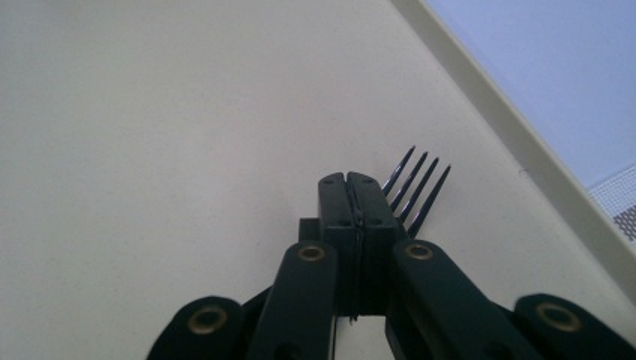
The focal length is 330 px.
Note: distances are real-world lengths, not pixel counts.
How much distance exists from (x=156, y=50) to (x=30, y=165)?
93 mm

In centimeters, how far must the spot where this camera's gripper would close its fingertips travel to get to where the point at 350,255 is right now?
3.6

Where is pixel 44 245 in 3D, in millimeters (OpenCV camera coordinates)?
(-131, 32, 156)

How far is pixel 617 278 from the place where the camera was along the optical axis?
0.441 ft

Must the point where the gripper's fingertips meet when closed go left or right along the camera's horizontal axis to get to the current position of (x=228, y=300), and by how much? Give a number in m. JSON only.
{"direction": "left", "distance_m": 0.025}

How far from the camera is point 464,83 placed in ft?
0.56

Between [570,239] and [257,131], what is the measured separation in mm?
156

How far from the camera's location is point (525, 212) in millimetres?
149

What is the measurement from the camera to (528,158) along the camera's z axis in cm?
15.2

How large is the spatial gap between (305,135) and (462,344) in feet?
0.44

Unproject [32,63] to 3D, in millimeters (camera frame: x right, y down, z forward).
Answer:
(-173, -70, 196)

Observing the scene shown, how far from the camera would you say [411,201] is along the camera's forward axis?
0.15 meters

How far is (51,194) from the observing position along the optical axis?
165mm

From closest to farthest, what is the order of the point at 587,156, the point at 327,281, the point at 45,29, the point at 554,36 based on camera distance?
1. the point at 327,281
2. the point at 587,156
3. the point at 554,36
4. the point at 45,29

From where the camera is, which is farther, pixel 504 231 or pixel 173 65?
pixel 173 65

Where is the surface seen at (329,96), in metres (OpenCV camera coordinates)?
(0.006, -0.045, 0.176)

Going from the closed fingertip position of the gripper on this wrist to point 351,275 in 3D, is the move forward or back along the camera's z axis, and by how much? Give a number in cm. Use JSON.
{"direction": "back", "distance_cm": 3.3}

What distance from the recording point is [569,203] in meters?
0.14

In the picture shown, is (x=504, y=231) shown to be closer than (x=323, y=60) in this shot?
Yes

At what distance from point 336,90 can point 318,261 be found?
0.13m

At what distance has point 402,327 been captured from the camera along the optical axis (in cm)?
6.9

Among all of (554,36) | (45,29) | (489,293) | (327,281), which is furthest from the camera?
(45,29)

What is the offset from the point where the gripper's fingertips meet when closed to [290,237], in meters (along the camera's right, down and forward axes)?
(-0.021, 0.020, 0.038)

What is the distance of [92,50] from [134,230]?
123 millimetres

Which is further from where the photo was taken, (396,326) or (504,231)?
(504,231)

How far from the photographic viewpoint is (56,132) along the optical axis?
0.18m

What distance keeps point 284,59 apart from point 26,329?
0.589 feet
